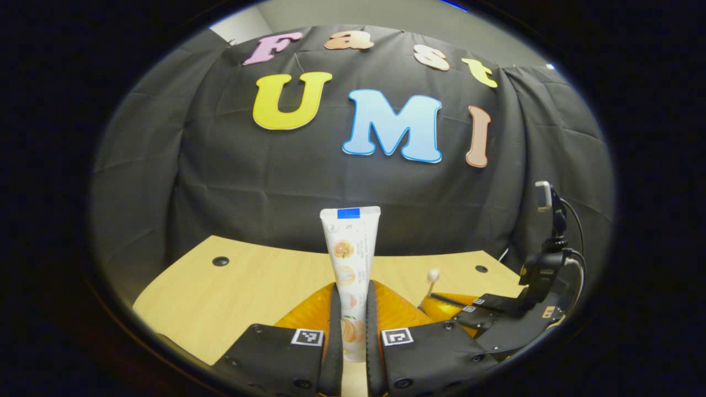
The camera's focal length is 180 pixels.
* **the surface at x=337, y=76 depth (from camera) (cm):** 57.4
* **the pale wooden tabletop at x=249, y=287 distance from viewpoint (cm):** 35.4
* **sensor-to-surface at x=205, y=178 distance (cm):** 62.7
